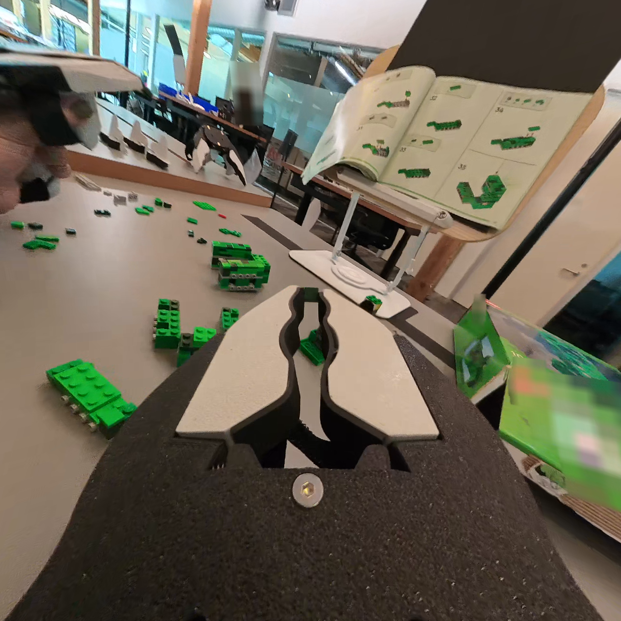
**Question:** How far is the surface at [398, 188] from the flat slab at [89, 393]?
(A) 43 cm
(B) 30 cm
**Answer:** (A)

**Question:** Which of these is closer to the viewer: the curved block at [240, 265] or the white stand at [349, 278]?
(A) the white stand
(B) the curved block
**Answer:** (B)

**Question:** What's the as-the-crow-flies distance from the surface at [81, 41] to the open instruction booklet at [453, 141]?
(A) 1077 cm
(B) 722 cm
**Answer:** (B)

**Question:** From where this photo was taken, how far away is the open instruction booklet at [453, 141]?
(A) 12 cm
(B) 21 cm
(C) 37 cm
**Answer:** (C)

